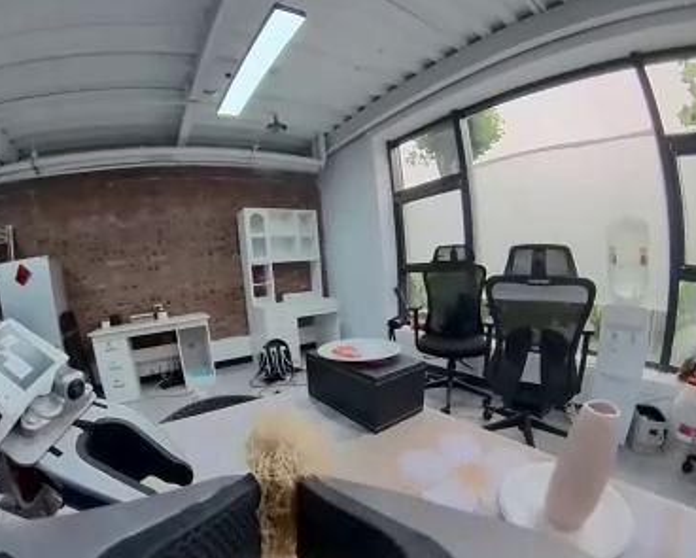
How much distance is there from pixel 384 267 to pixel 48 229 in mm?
3675

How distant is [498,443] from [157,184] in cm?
354.8

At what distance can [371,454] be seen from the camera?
1.167 ft

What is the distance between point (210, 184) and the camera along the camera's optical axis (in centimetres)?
310.6

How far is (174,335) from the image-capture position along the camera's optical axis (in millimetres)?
2632

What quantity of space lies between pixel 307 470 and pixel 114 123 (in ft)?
11.194

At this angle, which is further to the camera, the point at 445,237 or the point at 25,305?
the point at 445,237

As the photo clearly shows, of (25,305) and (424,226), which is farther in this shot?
(424,226)

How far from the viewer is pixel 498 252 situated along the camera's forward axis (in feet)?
8.506

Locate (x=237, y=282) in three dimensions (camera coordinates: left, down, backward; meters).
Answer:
(1.315, 0.018, -3.265)

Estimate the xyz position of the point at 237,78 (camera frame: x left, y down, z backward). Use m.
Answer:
(0.694, -1.448, -1.773)

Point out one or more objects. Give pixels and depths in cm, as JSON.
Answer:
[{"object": "yellowish scrubber", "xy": [286, 462], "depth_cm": 9.0}]

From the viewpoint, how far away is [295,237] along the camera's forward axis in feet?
11.768

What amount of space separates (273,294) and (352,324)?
1072 mm

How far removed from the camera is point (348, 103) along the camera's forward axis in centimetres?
296.1

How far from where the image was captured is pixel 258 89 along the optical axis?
2.437 meters

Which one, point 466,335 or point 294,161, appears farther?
point 294,161

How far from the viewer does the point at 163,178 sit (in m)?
2.768
